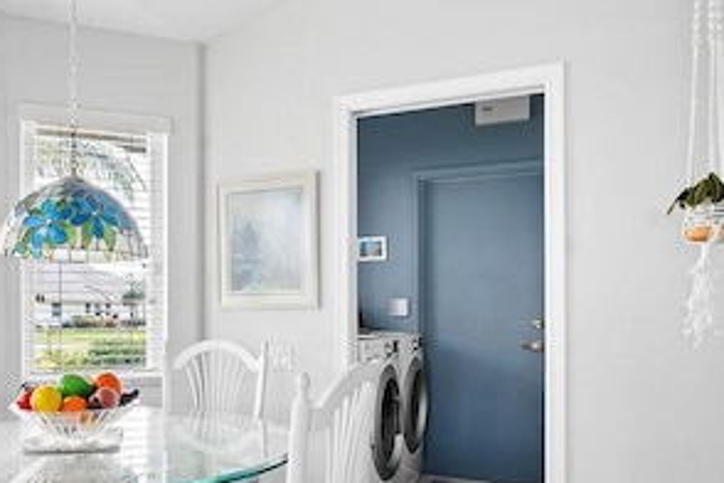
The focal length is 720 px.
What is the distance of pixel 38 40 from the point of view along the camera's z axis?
128 inches

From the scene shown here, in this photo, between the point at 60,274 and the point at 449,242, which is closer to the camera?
the point at 60,274

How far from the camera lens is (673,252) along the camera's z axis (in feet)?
9.27

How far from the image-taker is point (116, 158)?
11.3 feet

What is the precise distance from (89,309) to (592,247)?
7.30ft

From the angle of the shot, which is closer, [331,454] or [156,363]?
[331,454]

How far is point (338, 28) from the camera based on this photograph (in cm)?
338

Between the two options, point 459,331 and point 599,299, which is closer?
point 599,299

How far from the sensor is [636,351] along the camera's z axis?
112 inches

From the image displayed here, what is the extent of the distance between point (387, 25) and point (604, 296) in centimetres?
146

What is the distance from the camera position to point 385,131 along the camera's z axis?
4682 millimetres

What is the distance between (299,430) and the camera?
1416mm

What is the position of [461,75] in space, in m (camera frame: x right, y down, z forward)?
(0.39, -0.67, 3.14)

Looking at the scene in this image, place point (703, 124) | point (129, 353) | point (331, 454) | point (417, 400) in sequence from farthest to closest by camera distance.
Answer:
point (417, 400) → point (129, 353) → point (703, 124) → point (331, 454)

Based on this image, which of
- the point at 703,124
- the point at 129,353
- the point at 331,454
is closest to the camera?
the point at 331,454

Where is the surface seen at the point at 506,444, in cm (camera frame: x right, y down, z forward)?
(85, 125, 444)

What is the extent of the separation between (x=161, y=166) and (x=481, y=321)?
2.16m

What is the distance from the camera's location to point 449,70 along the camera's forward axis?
317 cm

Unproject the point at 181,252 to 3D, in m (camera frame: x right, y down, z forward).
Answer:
(-0.92, 0.06, 3.52)

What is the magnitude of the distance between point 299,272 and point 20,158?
138cm

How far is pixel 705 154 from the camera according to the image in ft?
9.21

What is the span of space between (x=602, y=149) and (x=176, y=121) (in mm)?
1953

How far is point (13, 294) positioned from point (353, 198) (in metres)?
1.62
